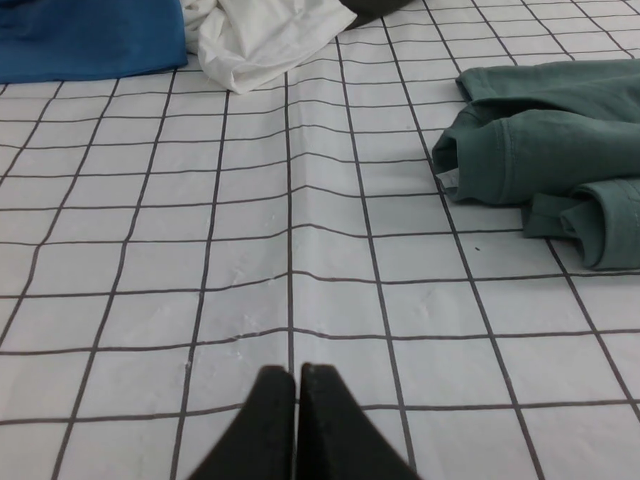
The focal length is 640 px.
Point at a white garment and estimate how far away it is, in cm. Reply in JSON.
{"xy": [267, 26], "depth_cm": 55.7}
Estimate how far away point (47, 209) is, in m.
0.399
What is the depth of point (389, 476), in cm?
7.9
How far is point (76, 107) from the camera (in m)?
0.508
